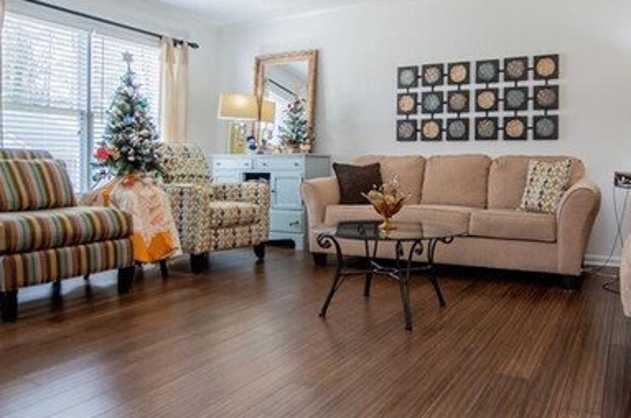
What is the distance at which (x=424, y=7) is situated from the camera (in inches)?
183

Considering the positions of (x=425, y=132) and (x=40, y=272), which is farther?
(x=425, y=132)

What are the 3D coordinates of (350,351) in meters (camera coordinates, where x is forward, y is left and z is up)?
(2.22, -0.16, -0.60)

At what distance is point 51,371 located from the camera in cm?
215

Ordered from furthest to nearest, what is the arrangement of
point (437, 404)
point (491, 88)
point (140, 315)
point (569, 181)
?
1. point (491, 88)
2. point (569, 181)
3. point (140, 315)
4. point (437, 404)

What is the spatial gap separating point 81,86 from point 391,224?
3383mm

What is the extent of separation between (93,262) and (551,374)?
2.56m

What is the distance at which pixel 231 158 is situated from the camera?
5.51 metres

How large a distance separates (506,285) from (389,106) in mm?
2259

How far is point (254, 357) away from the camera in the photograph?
2200 millimetres

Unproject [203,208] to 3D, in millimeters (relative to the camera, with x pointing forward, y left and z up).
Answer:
(3965, 824, 19)

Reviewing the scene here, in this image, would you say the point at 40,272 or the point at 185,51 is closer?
the point at 40,272

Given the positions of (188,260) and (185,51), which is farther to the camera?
(185,51)

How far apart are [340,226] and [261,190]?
61.9 inches

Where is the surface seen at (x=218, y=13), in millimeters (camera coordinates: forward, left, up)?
(5589, 1054, 2159)

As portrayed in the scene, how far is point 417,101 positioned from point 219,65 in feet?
8.66

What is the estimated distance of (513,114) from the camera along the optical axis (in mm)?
4255

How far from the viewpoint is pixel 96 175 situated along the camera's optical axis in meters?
4.81

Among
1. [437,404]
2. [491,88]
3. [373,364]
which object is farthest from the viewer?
[491,88]

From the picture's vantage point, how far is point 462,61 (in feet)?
14.6

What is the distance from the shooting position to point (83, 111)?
189 inches

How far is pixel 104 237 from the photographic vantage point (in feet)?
10.7

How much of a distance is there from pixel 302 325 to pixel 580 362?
1287 millimetres
